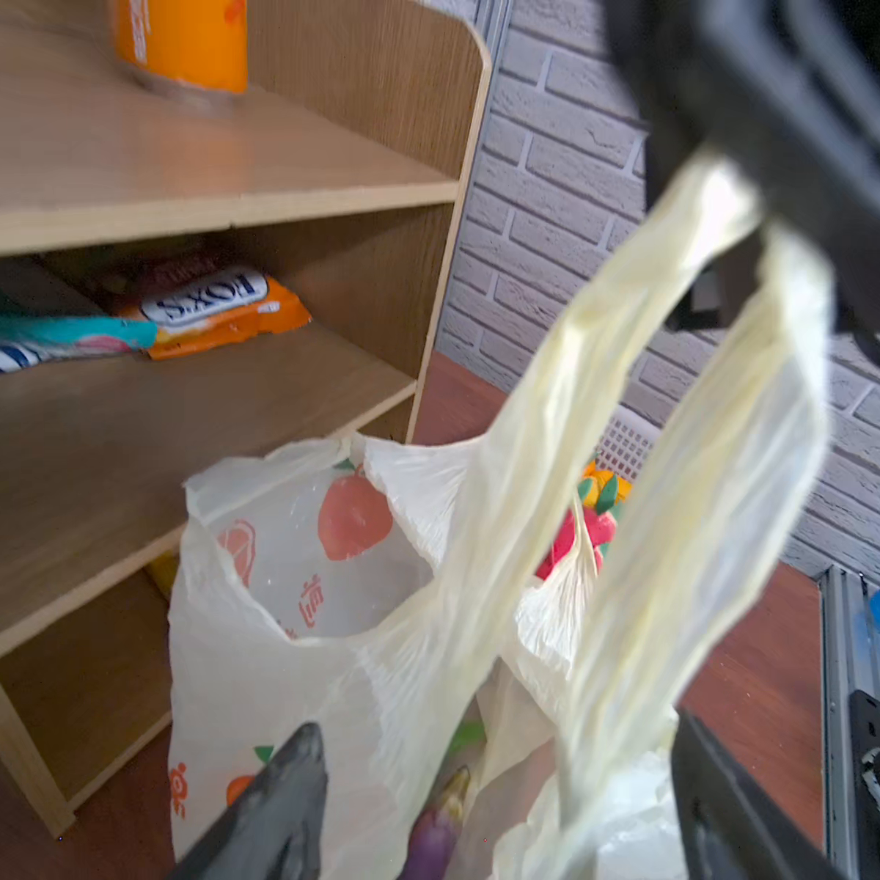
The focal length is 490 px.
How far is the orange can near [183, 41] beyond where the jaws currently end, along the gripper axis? About 26.5cm
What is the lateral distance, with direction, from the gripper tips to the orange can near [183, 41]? Left by 16.2cm
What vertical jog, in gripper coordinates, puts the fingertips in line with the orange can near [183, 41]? Up by 15.5cm
